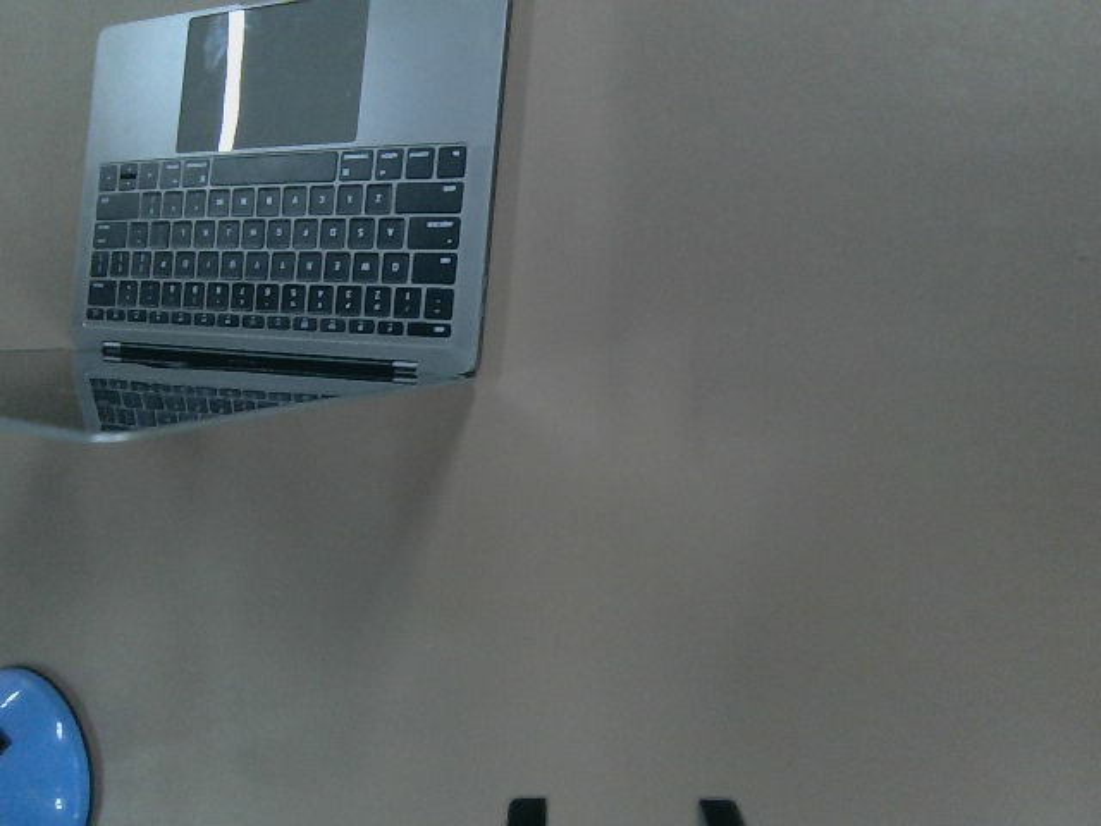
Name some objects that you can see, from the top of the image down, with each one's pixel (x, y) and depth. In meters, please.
- silver laptop: [284, 203]; 0.436 m
- blue round object: [45, 776]; 0.498 m

